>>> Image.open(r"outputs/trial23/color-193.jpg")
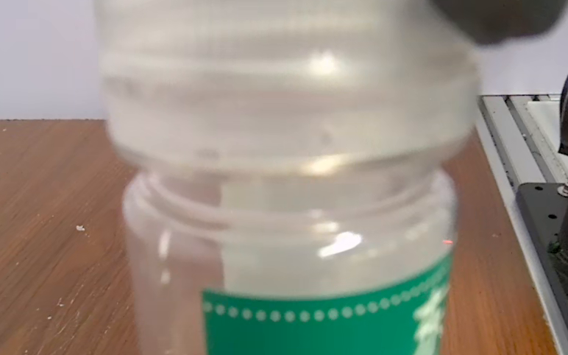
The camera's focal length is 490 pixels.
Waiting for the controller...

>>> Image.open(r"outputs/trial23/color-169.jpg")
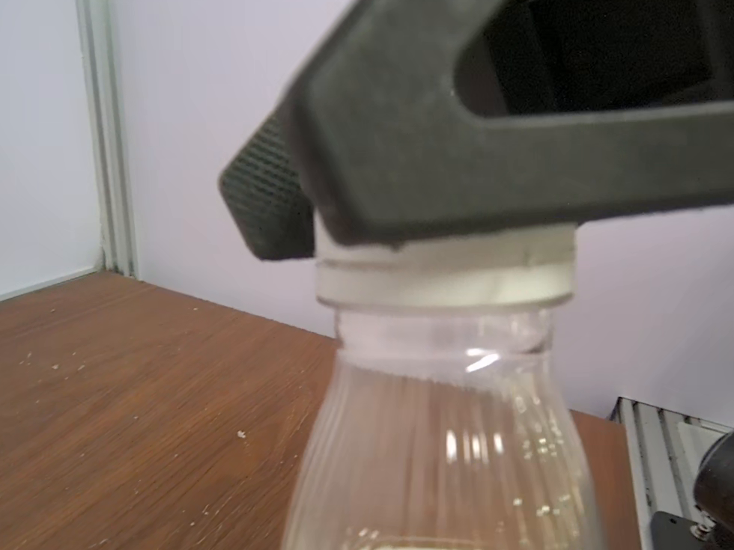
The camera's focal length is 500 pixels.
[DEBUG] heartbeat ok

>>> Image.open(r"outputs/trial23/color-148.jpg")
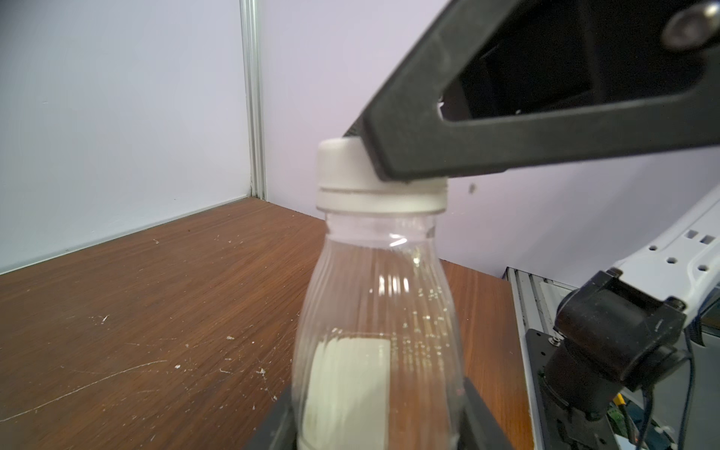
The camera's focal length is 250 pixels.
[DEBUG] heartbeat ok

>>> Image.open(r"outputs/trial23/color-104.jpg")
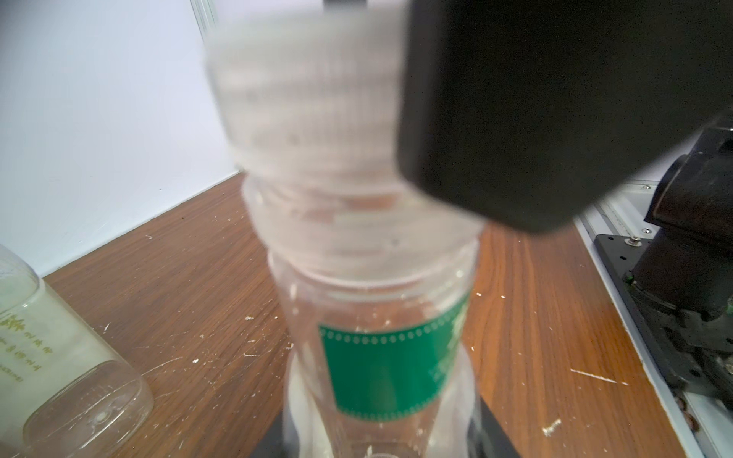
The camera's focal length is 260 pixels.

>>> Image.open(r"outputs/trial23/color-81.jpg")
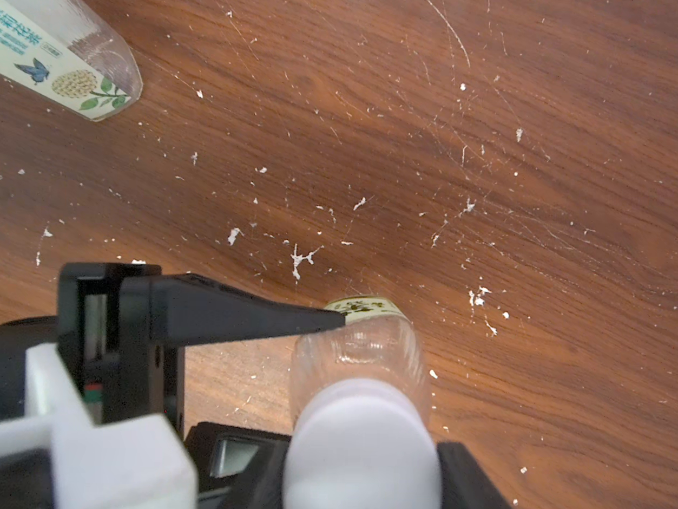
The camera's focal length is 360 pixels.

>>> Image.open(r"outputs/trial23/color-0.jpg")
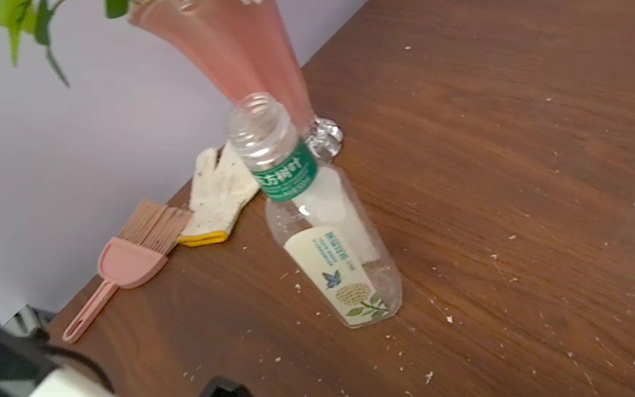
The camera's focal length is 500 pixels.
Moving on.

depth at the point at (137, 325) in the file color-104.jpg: 28 centimeters.
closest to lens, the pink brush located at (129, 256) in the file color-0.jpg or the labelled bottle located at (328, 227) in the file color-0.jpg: The labelled bottle.
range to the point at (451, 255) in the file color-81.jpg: 30 centimeters.
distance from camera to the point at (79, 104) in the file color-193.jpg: 65 centimeters.
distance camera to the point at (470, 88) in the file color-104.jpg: 3 centimeters.
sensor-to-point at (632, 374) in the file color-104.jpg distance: 21 centimeters.
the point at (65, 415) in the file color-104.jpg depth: 16 centimeters.
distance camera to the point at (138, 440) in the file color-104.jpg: 19 centimeters.
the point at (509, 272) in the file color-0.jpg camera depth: 40 centimeters.
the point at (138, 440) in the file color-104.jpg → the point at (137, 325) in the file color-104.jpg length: 13 centimeters.
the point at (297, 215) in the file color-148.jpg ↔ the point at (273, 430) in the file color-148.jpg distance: 63 centimeters.
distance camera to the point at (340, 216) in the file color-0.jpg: 36 centimeters.
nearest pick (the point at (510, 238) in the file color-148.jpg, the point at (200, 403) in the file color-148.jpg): The point at (200, 403) in the file color-148.jpg.
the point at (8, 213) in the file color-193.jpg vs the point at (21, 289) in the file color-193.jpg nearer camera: The point at (21, 289) in the file color-193.jpg.
